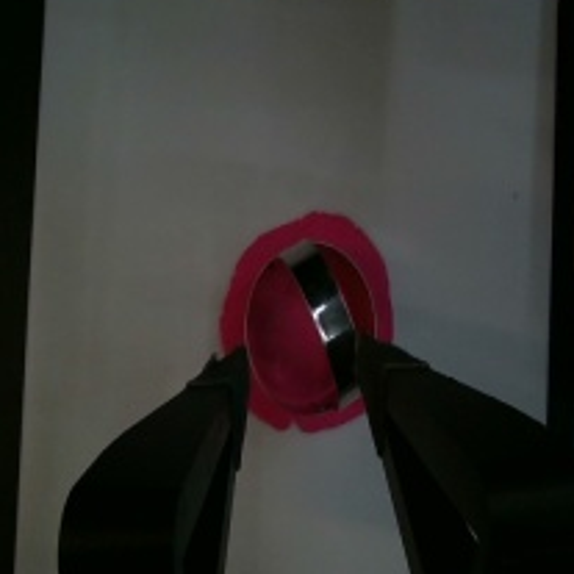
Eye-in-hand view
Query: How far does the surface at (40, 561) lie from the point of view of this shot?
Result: It's 19.6 centimeters away.
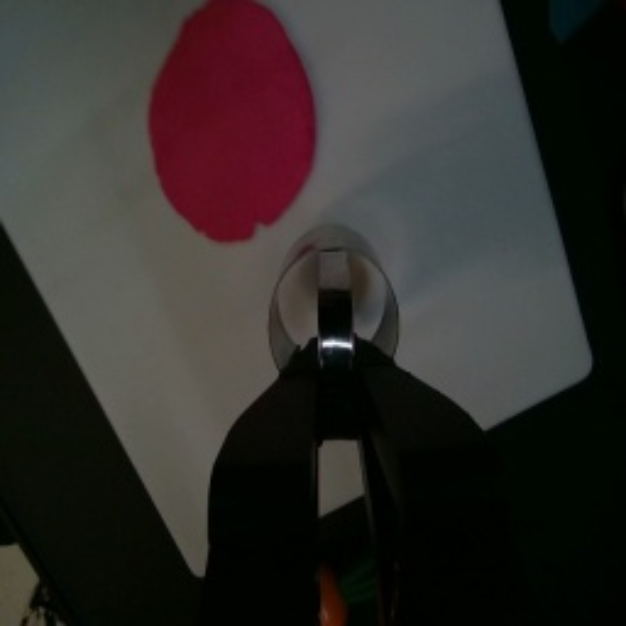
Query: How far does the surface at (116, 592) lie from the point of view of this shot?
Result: It's 26.2 centimeters away.
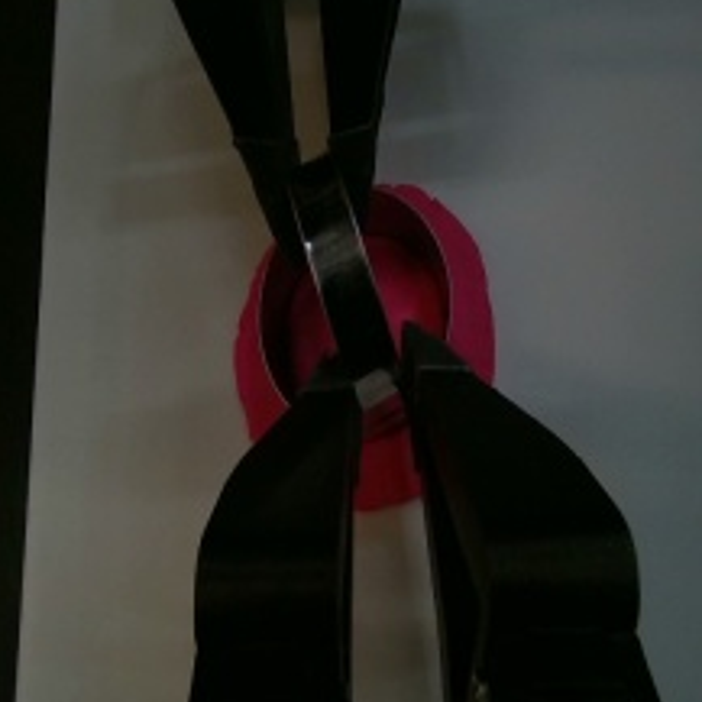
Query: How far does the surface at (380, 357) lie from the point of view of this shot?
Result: It's 11.7 centimeters away.
